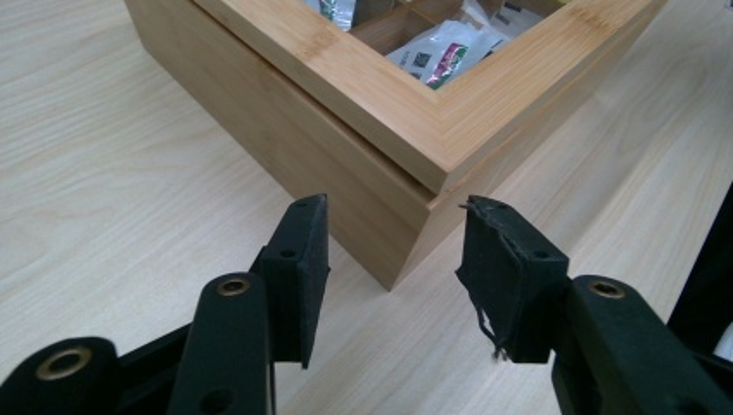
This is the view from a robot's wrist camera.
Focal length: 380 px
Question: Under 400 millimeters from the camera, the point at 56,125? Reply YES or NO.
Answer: YES

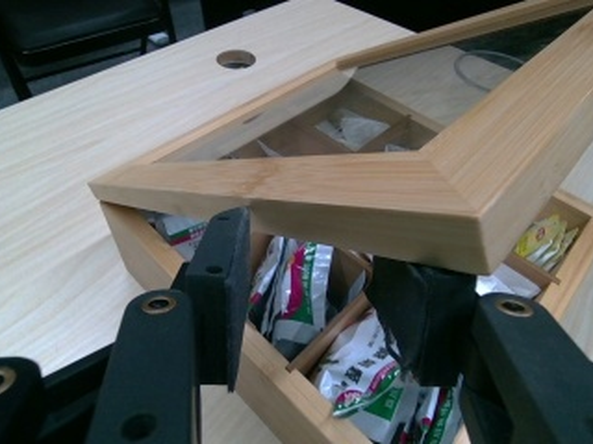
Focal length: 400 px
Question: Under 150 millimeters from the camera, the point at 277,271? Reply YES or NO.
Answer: NO

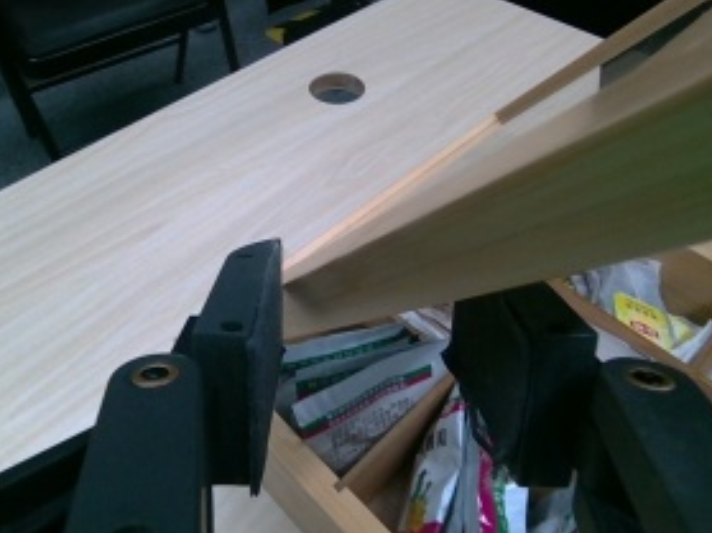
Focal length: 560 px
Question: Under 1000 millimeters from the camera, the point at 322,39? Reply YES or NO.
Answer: YES

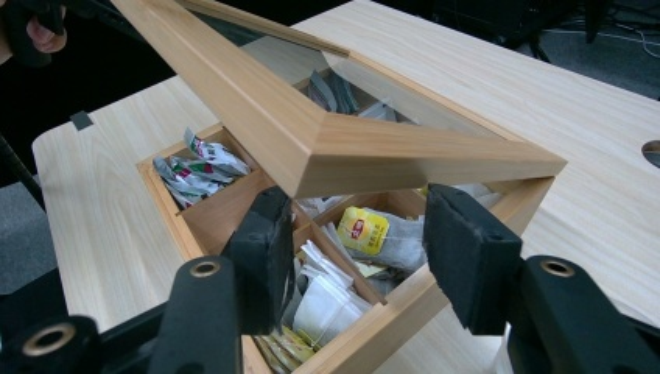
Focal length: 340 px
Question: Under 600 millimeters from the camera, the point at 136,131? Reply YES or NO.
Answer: YES

